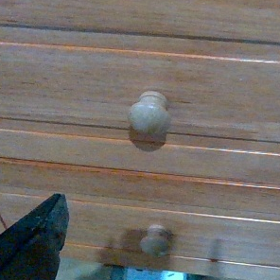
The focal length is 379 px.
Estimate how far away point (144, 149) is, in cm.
25.7
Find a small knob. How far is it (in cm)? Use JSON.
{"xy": [156, 237], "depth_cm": 30.8}
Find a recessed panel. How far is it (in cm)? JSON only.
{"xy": [278, 88], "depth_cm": 21.2}
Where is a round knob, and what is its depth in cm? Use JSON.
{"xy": [150, 115], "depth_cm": 21.1}
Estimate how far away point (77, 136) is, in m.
0.257
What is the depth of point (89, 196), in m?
0.301
